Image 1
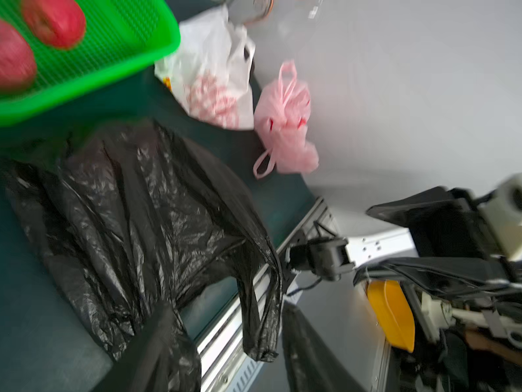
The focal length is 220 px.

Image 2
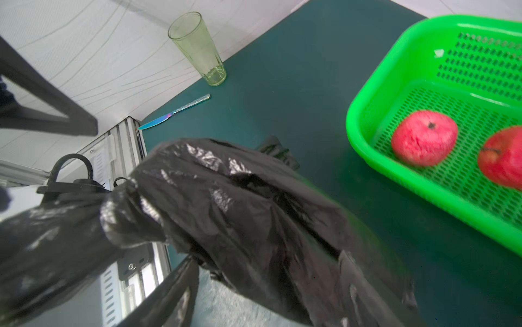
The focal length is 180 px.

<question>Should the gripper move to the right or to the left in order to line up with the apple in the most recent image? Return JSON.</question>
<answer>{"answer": "right"}</answer>
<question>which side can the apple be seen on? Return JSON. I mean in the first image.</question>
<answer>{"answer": "left"}</answer>
